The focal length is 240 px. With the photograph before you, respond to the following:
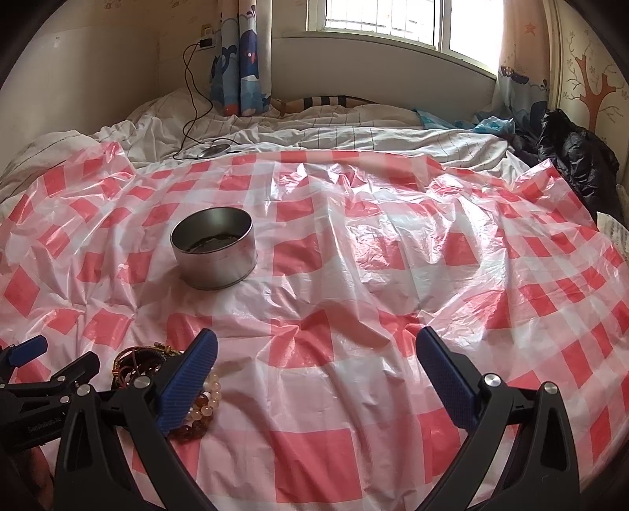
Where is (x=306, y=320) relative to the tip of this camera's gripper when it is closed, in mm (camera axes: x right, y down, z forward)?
(-9, 16, 91)

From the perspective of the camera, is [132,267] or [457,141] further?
[457,141]

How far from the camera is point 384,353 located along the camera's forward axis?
0.173 metres

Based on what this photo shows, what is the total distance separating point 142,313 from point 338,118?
2.792ft

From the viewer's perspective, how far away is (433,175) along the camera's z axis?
19.22 inches

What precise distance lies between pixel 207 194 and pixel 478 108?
1362 mm

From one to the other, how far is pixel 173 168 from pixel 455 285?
65.6cm

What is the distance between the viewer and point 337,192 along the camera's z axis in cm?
39.6

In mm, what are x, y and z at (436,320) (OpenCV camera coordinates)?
(122, 58, 218)

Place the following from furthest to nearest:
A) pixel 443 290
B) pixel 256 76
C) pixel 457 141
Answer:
pixel 256 76 → pixel 457 141 → pixel 443 290

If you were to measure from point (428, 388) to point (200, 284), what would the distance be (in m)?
0.246

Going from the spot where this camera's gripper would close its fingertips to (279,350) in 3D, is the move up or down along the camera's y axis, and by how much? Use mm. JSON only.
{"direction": "down", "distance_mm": 37}

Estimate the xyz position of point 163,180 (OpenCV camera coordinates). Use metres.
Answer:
(-0.364, -0.198, 0.470)

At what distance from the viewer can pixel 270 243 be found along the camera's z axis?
0.309m

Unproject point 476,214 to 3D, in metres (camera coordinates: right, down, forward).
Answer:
(0.275, -0.084, 0.341)

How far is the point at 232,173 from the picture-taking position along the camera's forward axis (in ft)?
1.494

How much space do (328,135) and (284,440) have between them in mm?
755

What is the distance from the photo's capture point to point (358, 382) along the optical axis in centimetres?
16.1

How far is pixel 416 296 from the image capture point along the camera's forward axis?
24.4cm

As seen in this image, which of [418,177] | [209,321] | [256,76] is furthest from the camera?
[256,76]

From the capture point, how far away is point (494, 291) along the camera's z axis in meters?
0.223

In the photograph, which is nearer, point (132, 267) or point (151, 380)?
point (151, 380)

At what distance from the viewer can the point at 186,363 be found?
0.261 feet

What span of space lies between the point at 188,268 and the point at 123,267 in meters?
0.134

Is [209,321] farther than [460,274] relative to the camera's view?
No

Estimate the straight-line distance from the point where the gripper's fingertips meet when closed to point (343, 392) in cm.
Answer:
6.8

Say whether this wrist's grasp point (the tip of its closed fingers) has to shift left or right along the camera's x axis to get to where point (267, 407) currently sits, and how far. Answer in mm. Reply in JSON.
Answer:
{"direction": "left", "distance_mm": 35}
